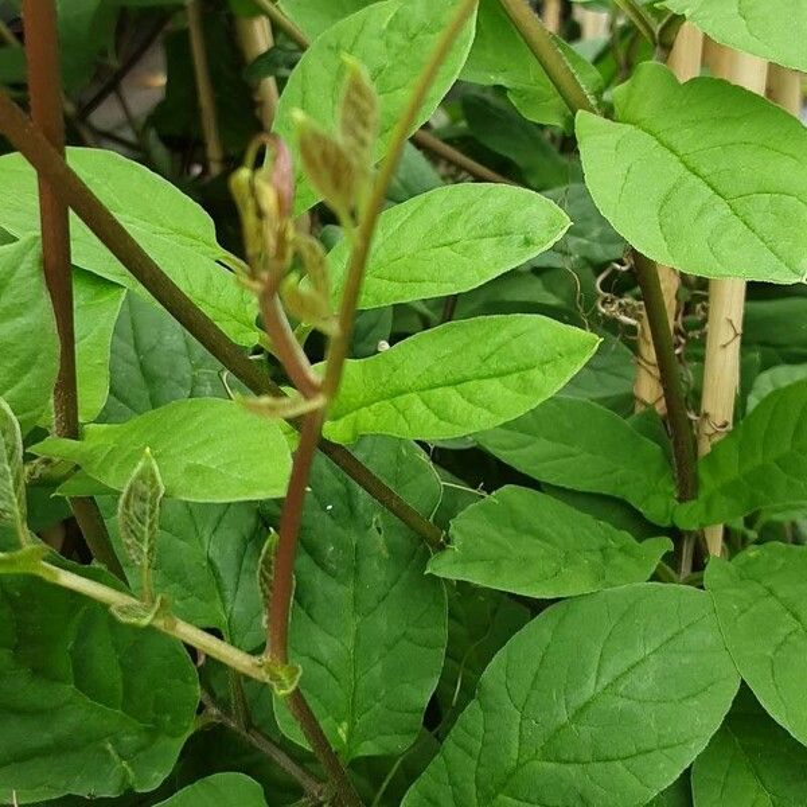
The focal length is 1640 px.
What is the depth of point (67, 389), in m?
0.436
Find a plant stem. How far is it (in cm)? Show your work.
Pixel: (158, 623)
Opposite edges: (39, 564), (271, 677)
Size in pixels = √((271 − 39)² + (677 − 564)²) = 258 px
Actual size ≈ 5.9 cm
Depth = focal length × actual size / size in pixels = 1640 × 5.9 / 258 = 37.5 cm
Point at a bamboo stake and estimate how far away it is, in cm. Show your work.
Pixel: (726, 308)
Opposite edges: (710, 550), (743, 54)
Size in pixels = √((743 − 710)² + (550 − 54)²) = 497 px
Actual size ≈ 17.3 cm
Depth = focal length × actual size / size in pixels = 1640 × 17.3 / 497 = 57.1 cm
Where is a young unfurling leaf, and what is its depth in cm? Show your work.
Pixel: (141, 518)
Opposite edges: (144, 601), (147, 448)
Size in pixels = √((147 − 144)² + (601 − 448)²) = 153 px
Actual size ≈ 3.5 cm
Depth = focal length × actual size / size in pixels = 1640 × 3.5 / 153 = 37.5 cm
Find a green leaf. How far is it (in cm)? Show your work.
Pixel: (367, 605)
Opposite edges: (362, 753), (373, 439)
Size in pixels = √((373 − 362)² + (753 − 439)²) = 314 px
Actual size ≈ 9.5 cm
Depth = focal length × actual size / size in pixels = 1640 × 9.5 / 314 = 49.6 cm
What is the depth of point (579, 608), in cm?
47.1
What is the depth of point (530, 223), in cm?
43.9
